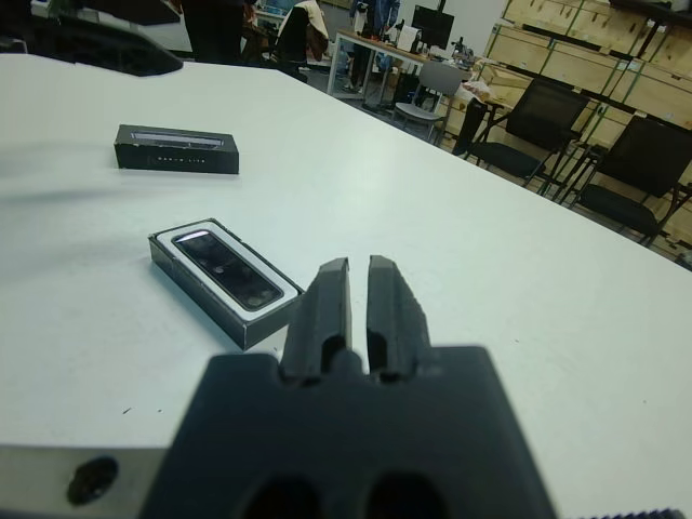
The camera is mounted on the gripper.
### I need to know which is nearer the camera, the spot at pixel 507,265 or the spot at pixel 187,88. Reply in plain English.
the spot at pixel 507,265

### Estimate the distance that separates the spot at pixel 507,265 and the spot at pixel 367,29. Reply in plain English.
My estimate is 3882 millimeters.

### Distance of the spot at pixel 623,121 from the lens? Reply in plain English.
The spot at pixel 623,121 sits about 2083 millimeters away.

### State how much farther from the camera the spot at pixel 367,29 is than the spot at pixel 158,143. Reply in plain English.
Looks like 2972 millimeters.

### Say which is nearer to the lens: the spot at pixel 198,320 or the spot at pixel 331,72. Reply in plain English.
The spot at pixel 198,320.

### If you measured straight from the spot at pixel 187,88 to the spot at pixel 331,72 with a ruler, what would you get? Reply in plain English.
roughly 3404 millimeters

